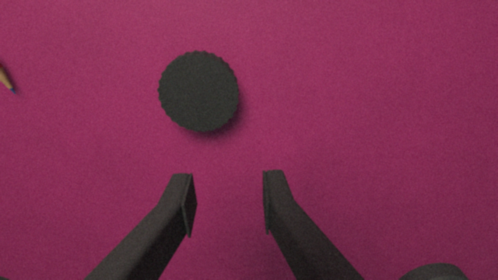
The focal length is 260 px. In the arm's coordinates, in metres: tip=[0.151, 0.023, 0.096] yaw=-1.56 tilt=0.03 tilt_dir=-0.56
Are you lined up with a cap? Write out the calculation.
Cap: pixel (198, 91)
Where the gripper would land: (231, 117)
Gap right in the image ≈ -0.022 m
Gap up in the image ≈ 0.028 m
Image right, in the arm's axes = (cos(yaw), sin(yaw)) = (cos(-1.56), sin(-1.56)) = (0.011, -1.000)
Image up, in the arm's axes = (-sin(yaw), cos(yaw)) = (1.000, 0.011)
Move = gap right × image right + gap up × image up = -0.022 × (0.011, -1.000) + 0.028 × (1.000, 0.011) = (0.028, 0.022) m
Target = tip + move = (0.151, 0.023) + (0.028, 0.022) = (0.179, 0.045) m
Length of the move = √(0.028² + 0.022²) = 0.036 m
Lined up (within 0.02 m)? 0.036 ≥ 0.02, so no
